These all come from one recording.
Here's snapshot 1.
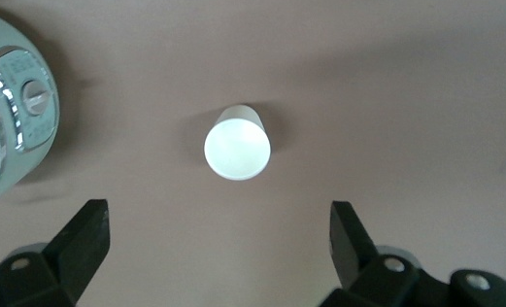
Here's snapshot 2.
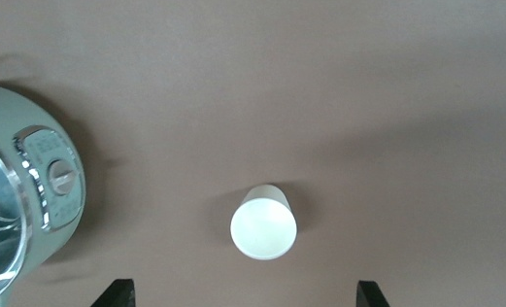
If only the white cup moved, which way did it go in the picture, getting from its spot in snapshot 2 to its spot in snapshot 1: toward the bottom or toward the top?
toward the top
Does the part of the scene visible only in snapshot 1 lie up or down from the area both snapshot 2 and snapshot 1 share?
down
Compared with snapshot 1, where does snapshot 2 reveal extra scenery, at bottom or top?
top
